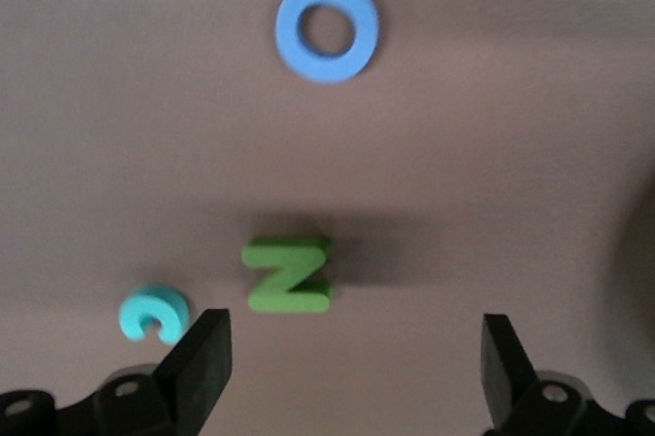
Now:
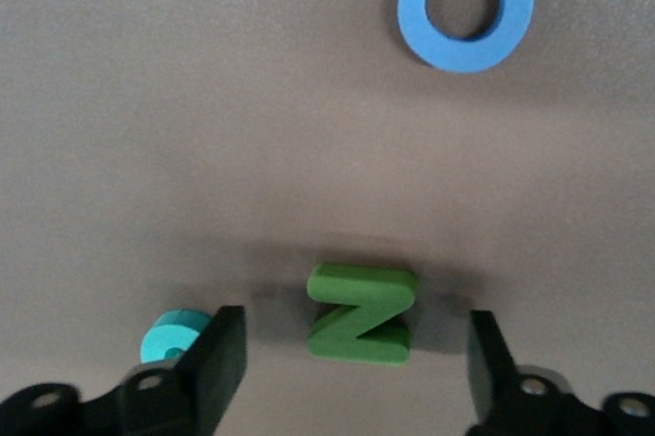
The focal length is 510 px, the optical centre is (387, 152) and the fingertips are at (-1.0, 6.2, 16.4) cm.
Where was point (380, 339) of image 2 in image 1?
[305, 291]
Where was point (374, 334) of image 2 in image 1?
[299, 288]
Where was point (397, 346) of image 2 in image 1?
[319, 295]
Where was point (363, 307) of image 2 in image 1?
[287, 268]
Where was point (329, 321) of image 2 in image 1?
[263, 280]
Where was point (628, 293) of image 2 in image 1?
[492, 234]
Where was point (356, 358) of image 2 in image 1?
[288, 308]
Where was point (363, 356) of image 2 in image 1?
[293, 307]
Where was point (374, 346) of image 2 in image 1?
[300, 297]
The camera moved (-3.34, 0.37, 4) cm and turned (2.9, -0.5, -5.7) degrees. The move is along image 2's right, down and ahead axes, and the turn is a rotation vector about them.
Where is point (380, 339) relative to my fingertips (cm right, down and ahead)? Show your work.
Match in image 1: (305, 291)
Lens distortion: small
Without the rotation = (305, 291) rotated by (-2.9, 0.5, 5.7) degrees = (294, 310)
Shift in x = 294 - 380 = -86 px
Pixels from centre = 294 - 387 = -93 px
Depth = (focal length * move right - pixels from centre * move ahead) / shift = (510 * (-3.34) - (-93) * 4) / (-86) = (-1703.4 - (-372)) / (-86) = -1331.4 / (-86) = 15.5 cm
Right of the camera = (x - centre x) * depth / focal length = (380 - 387) * 15.5 / 510 = -0.2 cm
Down from the camera = (y - centre y) * depth / focal length = (339 - 152) * 15.5 / 510 = 5.7 cm
From the fingertips = (right, down, depth) - fingertips = (-0.2, 5.7, 15.5) - (-1.0, 6.2, 16.4) = (0.8, -0.5, -0.9) cm
Is that point where the fingertips would close? yes
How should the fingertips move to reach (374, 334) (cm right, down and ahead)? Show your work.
Match in image 1: (299, 288)
Lens distortion: small
Without the rotation = (299, 288) rotated by (-2.9, 0.5, 5.7) degrees = (288, 306)
Shift in x = 288 - 374 = -86 px
Pixels from centre = 288 - 387 = -99 px
Depth = (focal length * move right - pixels from centre * move ahead) / shift = (510 * (-3.34) - (-99) * 4) / (-86) = (-1703.4 - (-396)) / (-86) = -1307.4 / (-86) = 15.2 cm
Right of the camera = (x - centre x) * depth / focal length = (374 - 387) * 15.2 / 510 = -0.4 cm
Down from the camera = (y - centre y) * depth / focal length = (334 - 152) * 15.2 / 510 = 5.4 cm
From the fingertips = (right, down, depth) - fingertips = (-0.4, 5.4, 15.2) - (-1.0, 6.2, 16.4) = (0.6, -0.8, -1.2) cm
Is that point where the fingertips would close? yes
